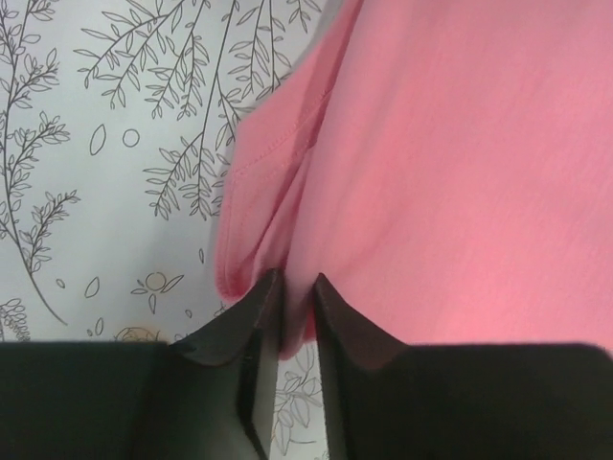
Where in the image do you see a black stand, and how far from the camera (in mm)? No black stand in view, so I can't say.
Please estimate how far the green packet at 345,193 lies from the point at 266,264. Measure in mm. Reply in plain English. I can't tell, because I don't see any green packet.
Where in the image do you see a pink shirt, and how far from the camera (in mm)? 460,163, 146mm
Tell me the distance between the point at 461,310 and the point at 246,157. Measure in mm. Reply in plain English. approx 107mm
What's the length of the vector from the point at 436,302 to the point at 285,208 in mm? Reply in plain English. Around 73mm.
